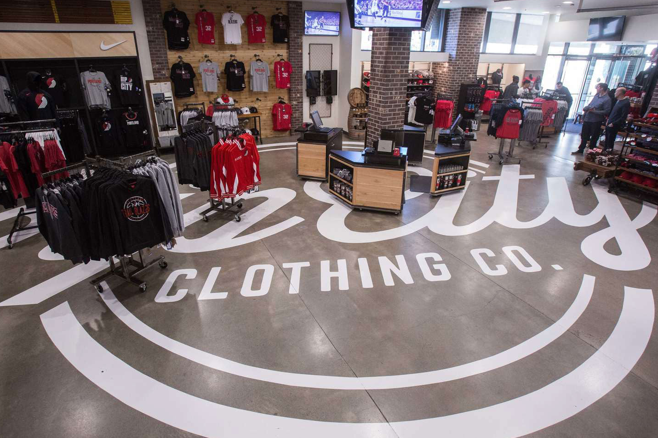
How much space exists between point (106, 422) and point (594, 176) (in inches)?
346

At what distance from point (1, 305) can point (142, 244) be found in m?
1.69

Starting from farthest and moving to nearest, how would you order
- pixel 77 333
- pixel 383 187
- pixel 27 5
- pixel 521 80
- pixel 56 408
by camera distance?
pixel 521 80, pixel 27 5, pixel 383 187, pixel 77 333, pixel 56 408

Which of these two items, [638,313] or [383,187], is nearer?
[638,313]

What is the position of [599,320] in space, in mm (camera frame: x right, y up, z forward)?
(2730, -1017, 3753)

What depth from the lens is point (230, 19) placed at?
29.2ft

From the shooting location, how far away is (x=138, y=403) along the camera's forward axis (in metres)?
2.77

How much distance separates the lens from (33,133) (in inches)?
192

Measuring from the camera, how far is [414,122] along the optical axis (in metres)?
9.43

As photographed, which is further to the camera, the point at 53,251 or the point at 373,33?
the point at 373,33

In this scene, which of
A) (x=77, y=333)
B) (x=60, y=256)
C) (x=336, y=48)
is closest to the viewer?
(x=77, y=333)

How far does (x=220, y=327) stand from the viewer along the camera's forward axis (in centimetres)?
353

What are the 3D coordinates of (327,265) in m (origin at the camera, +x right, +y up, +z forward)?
(-0.02, -0.57, 4.55)

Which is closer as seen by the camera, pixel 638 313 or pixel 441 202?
pixel 638 313

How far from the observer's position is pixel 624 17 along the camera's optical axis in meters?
11.7

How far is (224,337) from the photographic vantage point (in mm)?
3418

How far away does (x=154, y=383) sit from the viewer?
9.65 ft

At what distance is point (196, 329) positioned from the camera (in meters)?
3.51

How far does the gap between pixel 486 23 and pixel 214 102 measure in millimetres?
10321

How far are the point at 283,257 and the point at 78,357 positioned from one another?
7.68 ft

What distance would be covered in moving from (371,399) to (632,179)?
7.00 metres

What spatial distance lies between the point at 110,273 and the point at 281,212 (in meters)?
2.60

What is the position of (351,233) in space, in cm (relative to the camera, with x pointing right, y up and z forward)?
(32, -20, 530)
